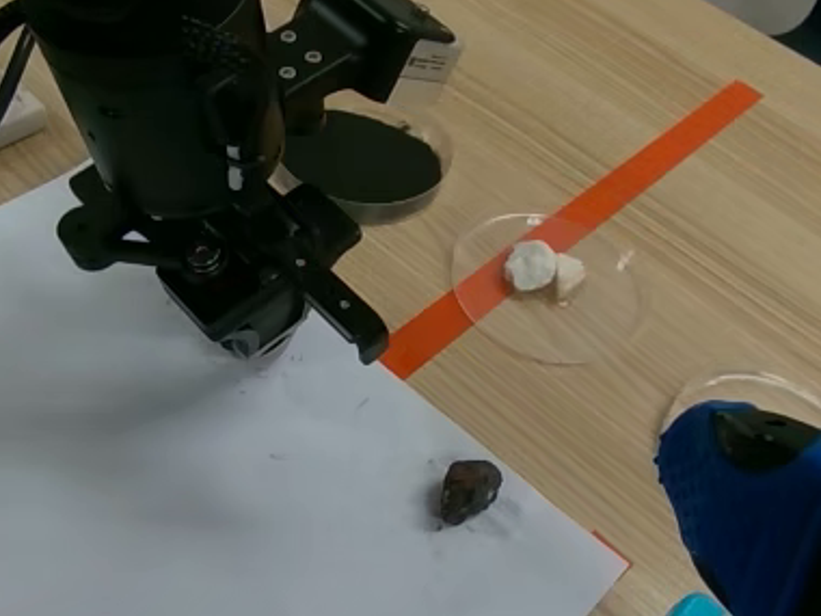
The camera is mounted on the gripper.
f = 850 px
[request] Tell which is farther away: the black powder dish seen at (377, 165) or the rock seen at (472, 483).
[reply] the black powder dish
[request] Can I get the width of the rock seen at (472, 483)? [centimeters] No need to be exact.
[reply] 2 cm
